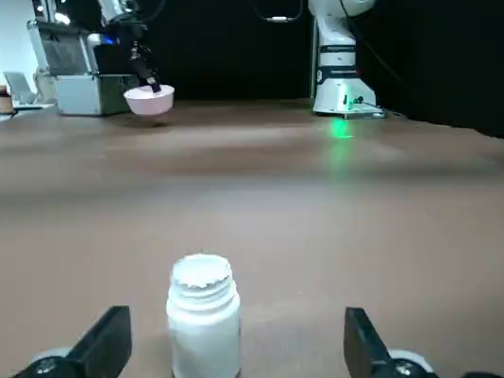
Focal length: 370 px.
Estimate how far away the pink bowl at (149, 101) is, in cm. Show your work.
True size ≈ 10.6 cm
Edge pixels: (127, 101), (173, 99)
Size in pixels = √((173 - 127)² + (101 - 99)²) = 46 px
Depth = focal length · true size / size in pixels = 370 · 10.6 / 46 = 85.3 cm
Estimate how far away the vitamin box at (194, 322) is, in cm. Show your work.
True size ≈ 3.2 cm
Edge pixels: (167, 322), (240, 322)
Size in pixels = 240 - 167 = 73 px
Depth = focal length · true size / size in pixels = 370 · 3.2 / 73 = 16.2 cm
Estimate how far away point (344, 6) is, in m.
1.011
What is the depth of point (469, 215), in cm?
36.3
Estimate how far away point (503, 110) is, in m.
0.770
